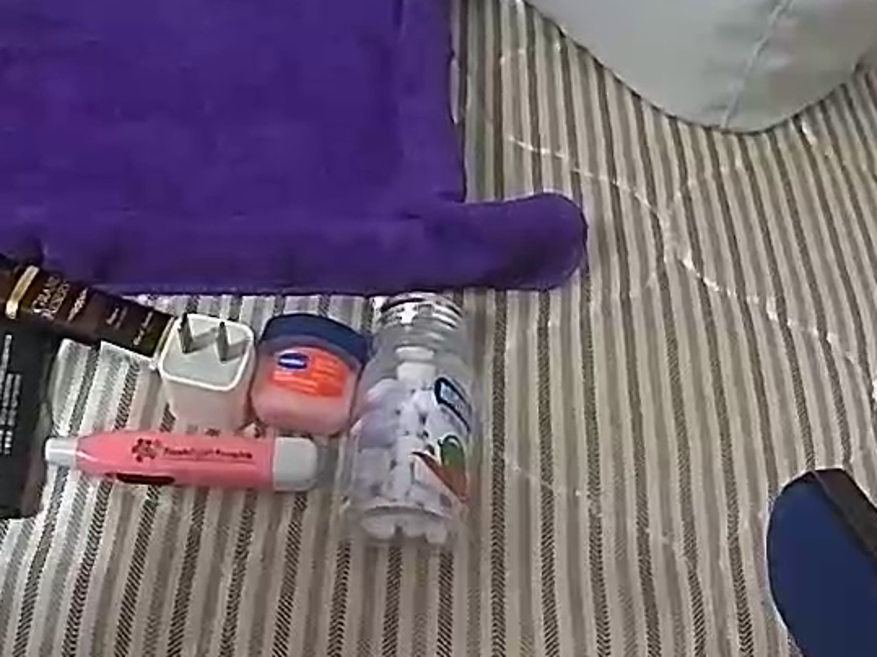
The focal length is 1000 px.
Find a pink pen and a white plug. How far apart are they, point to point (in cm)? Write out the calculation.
Pink pen: at (183, 457), depth ≈ 30.7 cm
White plug: at (207, 373), depth ≈ 31.2 cm
Difference in the image plane ≈ 2.8 cm
Depth difference = 31.2 − 30.7 = 0.5 cm
Total distance = √(difference in the image plane² + depth difference²) = √(2.8² + 0.5²) = 2.8 cm
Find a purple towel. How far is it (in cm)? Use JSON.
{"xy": [82, 88], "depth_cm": 43.3}
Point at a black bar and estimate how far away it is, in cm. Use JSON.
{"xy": [8, 425], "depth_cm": 31.4}
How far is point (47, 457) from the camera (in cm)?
31.0
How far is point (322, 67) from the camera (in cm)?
44.0
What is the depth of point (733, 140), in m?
0.422
